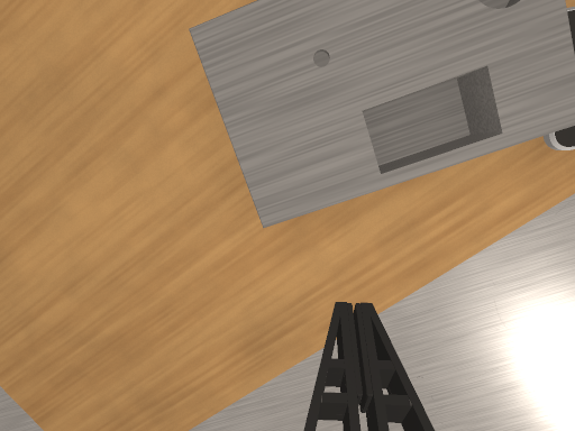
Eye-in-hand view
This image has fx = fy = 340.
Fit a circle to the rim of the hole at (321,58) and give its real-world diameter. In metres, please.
0.007
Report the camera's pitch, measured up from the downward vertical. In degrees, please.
13
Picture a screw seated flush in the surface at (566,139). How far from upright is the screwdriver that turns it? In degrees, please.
1
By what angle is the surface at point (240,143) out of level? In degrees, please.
0
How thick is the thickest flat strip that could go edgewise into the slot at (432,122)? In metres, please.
0.031
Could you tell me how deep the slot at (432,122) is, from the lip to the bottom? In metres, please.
0.032
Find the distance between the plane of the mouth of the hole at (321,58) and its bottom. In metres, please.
0.004
